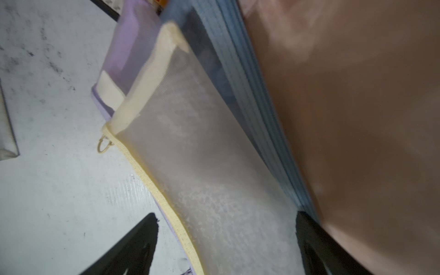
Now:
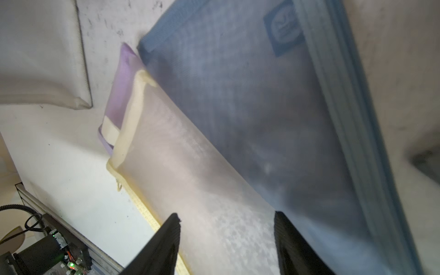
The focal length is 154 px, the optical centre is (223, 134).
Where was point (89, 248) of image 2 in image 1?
out of view
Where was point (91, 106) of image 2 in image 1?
[16, 156]
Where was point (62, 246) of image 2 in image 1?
out of view
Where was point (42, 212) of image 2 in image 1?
out of view
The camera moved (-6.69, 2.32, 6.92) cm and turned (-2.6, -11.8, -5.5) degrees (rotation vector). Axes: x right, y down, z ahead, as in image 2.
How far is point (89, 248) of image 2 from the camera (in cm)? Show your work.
Same point in image 1: out of view, so can't triangulate
Depth by eye ≈ 33.3 cm
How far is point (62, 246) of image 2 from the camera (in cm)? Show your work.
Same point in image 1: out of view, so can't triangulate
Depth by eye ≈ 35.2 cm
